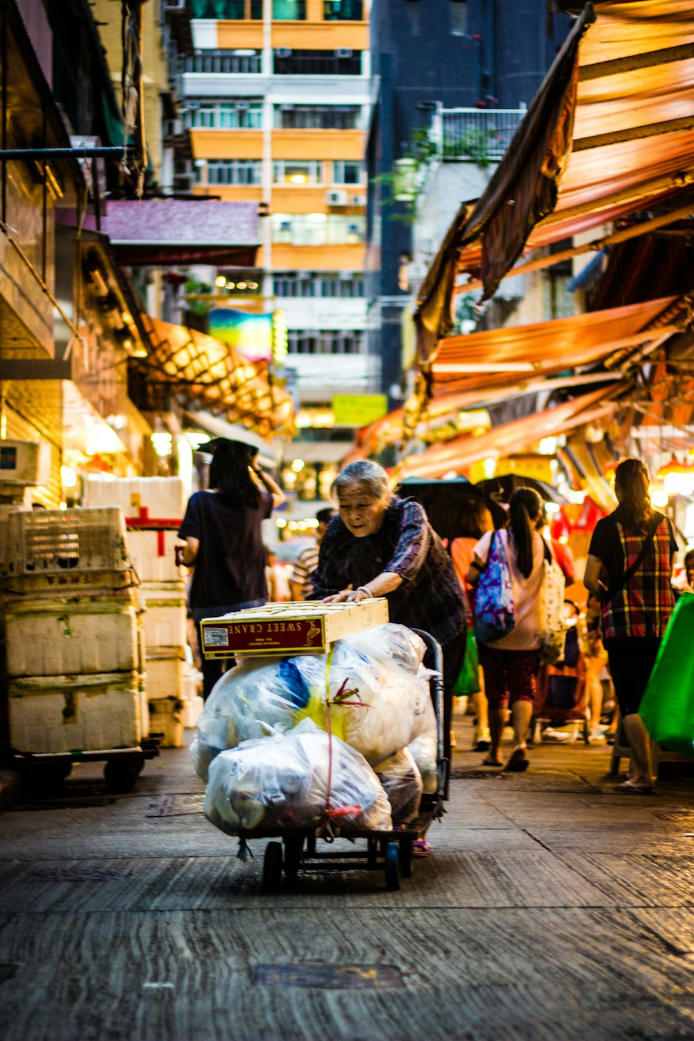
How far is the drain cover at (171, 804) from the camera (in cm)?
794.9
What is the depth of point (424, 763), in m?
5.859
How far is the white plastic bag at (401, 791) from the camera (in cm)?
554.7
